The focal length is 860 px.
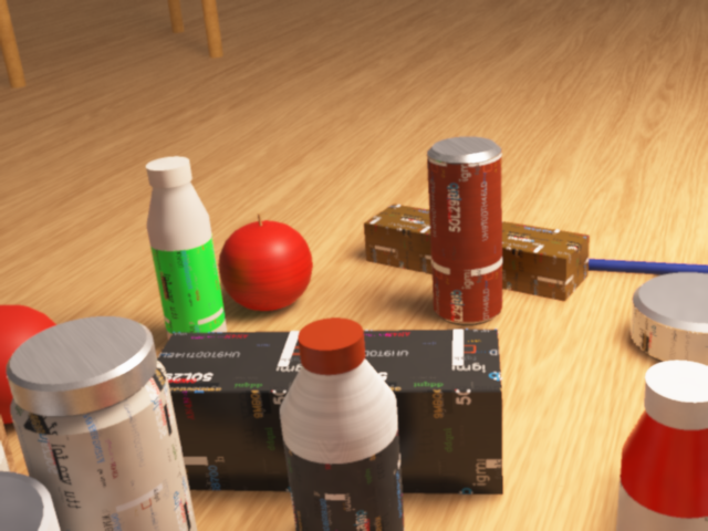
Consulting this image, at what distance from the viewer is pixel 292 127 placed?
1197mm

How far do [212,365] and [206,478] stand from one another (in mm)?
65

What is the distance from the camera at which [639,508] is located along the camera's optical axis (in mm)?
353

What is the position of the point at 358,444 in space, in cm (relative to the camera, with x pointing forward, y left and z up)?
(38.6, -0.2, -8.0)

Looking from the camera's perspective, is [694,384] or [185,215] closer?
[694,384]

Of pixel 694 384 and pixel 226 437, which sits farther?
pixel 226 437

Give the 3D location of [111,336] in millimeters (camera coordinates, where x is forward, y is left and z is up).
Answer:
(354, 100, -29)

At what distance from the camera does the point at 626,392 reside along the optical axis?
0.555 m

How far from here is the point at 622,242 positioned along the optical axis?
2.506ft

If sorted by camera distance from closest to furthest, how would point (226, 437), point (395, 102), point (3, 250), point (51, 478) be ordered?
point (51, 478), point (226, 437), point (3, 250), point (395, 102)

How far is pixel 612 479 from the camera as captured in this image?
1.572ft

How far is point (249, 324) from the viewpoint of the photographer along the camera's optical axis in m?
0.679

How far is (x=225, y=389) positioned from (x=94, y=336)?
12.4cm

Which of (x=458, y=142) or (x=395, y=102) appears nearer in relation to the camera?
(x=458, y=142)

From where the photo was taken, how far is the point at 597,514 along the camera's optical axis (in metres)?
0.454

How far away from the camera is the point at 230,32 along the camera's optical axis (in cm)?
198.4

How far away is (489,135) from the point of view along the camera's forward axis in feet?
3.577

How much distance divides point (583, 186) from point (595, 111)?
0.295 metres

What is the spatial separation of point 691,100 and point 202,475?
3.055ft

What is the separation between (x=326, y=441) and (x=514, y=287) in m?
0.344

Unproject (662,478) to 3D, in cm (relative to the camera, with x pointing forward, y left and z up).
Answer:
(34.2, -12.2, -8.4)

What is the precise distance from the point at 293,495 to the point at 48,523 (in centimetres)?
13.3

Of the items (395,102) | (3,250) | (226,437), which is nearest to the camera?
(226,437)
